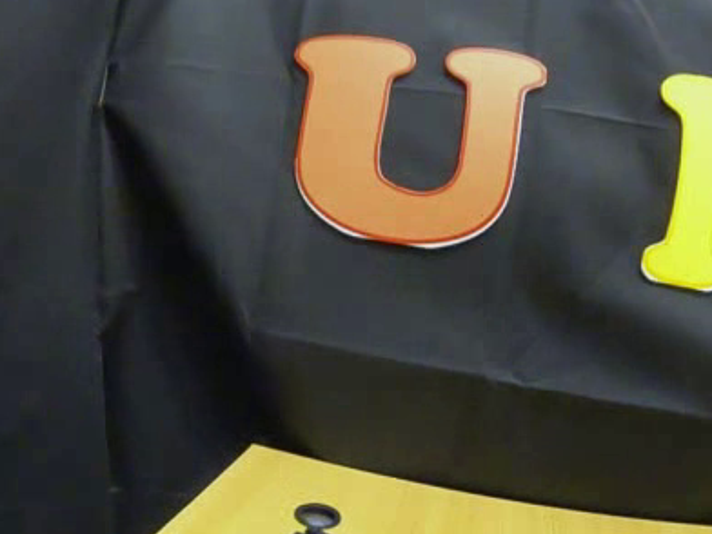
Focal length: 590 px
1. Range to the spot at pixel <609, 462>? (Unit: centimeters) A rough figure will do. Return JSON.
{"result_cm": 65}
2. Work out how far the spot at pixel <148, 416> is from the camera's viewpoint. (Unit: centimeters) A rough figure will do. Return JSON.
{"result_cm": 78}
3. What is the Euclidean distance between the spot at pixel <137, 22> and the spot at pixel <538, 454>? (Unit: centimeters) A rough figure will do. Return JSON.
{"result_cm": 86}
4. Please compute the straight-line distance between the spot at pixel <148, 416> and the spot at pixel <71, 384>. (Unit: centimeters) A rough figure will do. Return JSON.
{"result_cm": 13}
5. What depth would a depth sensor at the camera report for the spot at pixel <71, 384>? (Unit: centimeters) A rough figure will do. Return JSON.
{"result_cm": 71}
